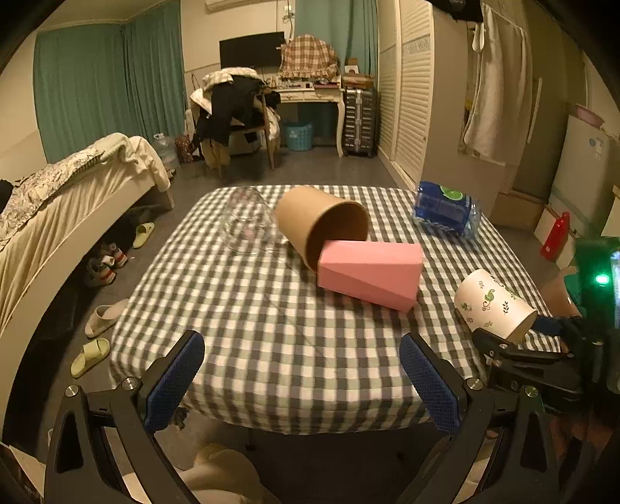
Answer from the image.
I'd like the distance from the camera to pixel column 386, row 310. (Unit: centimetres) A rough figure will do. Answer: The camera is 23 centimetres from pixel column 386, row 310.
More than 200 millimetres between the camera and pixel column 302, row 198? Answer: Yep
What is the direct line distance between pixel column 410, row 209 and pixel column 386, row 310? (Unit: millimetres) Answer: Roughly 245 millimetres.
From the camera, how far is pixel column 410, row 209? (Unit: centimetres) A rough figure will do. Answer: Roughly 39 centimetres.
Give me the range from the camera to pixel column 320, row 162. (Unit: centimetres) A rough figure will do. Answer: Its depth is about 208 centimetres.
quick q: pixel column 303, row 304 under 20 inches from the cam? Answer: Yep
